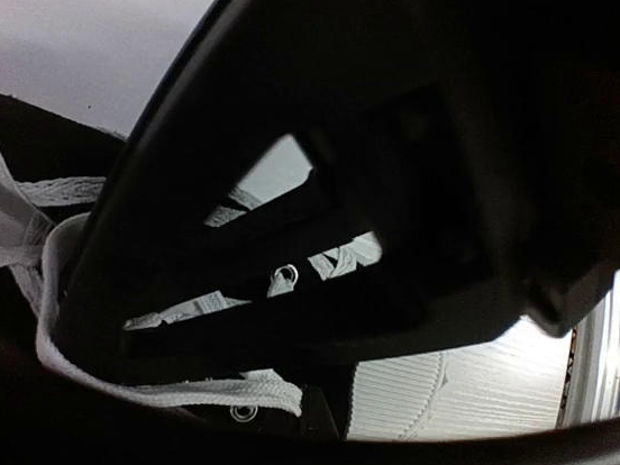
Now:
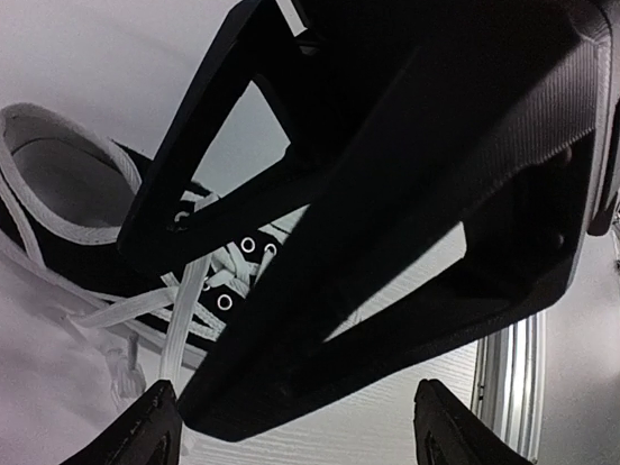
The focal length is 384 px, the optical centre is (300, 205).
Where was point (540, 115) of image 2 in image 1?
moved
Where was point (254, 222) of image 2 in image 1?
moved
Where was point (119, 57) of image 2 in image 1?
out of view
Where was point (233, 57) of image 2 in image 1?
moved
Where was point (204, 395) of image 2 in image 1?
on the gripper
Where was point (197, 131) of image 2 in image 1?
moved
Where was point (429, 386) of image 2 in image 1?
on the gripper
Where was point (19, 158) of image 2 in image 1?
out of view
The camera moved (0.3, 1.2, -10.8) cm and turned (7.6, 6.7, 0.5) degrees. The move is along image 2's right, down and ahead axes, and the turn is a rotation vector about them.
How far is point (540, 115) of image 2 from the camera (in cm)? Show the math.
In image 1: it moved, so can't triangulate
Depth by eye ≈ 3.7 cm
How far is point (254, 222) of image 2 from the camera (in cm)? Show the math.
In image 1: it moved, so can't triangulate
Depth by eye ≈ 11.4 cm
